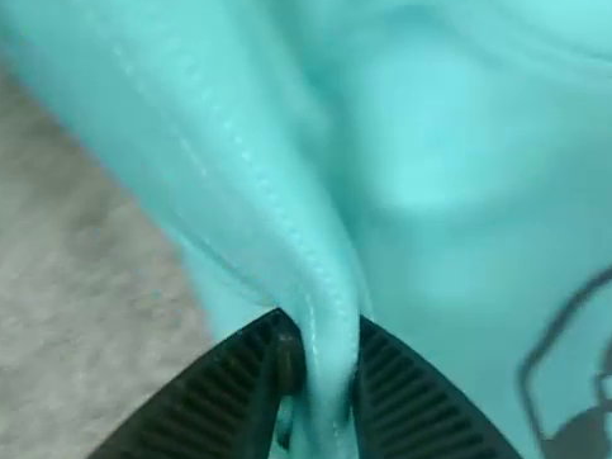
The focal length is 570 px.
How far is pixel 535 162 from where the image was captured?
0.135 meters

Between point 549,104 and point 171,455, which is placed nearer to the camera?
point 171,455

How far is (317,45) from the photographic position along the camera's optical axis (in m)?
0.130

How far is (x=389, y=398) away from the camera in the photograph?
101 millimetres

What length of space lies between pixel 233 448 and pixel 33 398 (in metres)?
0.097

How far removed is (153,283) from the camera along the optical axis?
0.153 metres

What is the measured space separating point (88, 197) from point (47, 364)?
0.049 m

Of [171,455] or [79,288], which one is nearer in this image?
[171,455]

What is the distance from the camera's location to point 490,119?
13.4cm

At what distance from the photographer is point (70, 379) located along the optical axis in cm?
16.1

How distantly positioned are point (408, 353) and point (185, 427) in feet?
0.147

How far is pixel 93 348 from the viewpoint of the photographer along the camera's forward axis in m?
0.158

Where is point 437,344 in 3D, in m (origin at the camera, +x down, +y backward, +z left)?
(0.030, -0.147, -0.034)

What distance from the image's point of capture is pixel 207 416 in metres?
0.095

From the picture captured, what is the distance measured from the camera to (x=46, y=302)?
153mm

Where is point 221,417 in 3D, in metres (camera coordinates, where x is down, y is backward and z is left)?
(0.031, -0.095, 0.014)

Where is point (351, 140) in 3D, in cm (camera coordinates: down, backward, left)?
(-2.1, -13.5, -1.1)

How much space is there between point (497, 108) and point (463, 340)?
5.9 cm

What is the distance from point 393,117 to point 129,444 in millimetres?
87
